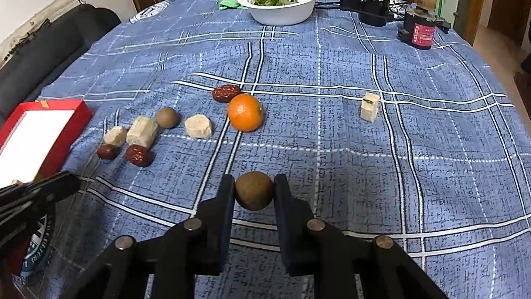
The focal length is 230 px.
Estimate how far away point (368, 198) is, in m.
0.135
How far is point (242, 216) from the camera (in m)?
0.143
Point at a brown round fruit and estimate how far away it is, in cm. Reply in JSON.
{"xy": [253, 191], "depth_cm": 10.3}
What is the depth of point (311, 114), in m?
0.198
